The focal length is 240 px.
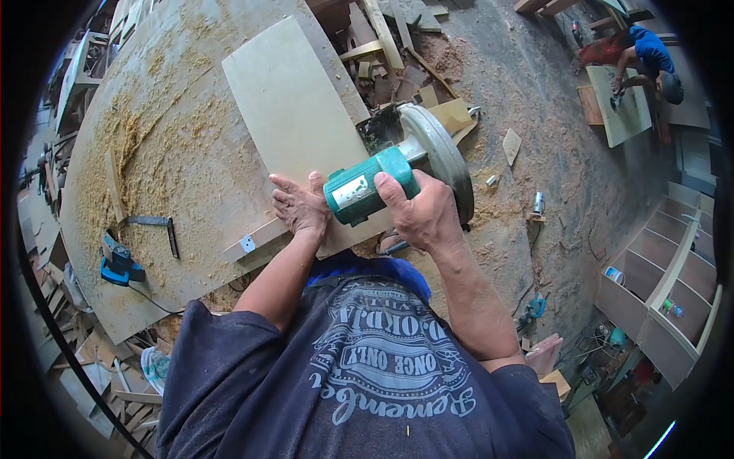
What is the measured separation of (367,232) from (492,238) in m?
1.13

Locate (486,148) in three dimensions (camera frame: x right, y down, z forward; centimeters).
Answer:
(64.2, -48.8, 118.8)

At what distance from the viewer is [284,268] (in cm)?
33.6

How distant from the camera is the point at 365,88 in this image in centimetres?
97.5

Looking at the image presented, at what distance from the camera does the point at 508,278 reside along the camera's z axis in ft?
4.80

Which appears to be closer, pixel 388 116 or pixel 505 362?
pixel 505 362

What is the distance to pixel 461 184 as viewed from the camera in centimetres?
29.0

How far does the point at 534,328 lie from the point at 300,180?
225.0 cm

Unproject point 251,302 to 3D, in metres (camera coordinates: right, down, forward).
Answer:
(-0.158, 0.089, 0.259)

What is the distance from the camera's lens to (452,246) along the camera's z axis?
0.872 feet

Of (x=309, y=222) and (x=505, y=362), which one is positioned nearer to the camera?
(x=505, y=362)

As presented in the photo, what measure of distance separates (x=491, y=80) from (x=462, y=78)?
317 millimetres

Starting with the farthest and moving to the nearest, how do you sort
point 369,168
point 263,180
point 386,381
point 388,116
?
point 263,180 → point 388,116 → point 369,168 → point 386,381

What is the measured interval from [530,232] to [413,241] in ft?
5.33

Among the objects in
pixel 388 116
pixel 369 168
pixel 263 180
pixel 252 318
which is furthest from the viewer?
pixel 263 180

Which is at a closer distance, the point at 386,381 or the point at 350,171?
the point at 386,381

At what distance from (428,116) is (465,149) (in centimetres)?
102.1

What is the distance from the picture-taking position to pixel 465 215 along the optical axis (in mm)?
339

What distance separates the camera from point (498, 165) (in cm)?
120.5

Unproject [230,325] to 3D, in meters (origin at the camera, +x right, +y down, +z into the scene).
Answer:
(-0.171, 0.109, 0.222)

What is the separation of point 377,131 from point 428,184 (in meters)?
0.22

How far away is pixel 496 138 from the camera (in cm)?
117.0

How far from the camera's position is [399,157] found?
280mm
